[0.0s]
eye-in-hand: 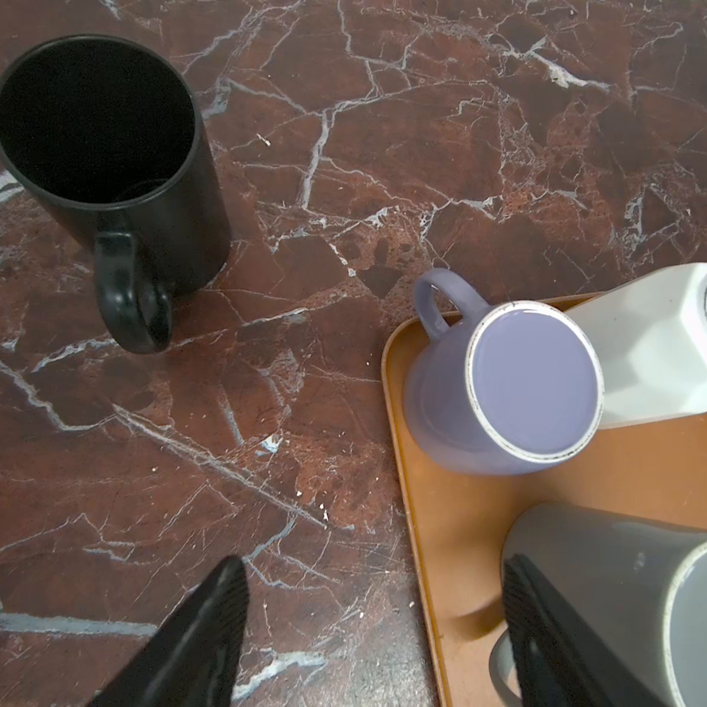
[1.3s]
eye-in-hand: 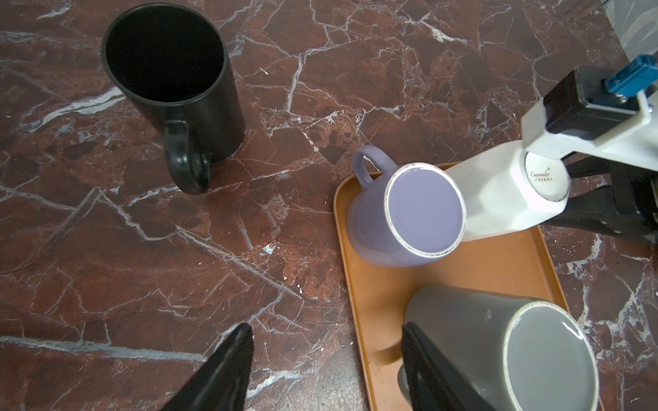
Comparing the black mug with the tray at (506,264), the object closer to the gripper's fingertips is the black mug.
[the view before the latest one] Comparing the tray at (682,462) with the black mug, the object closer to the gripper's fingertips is the black mug.
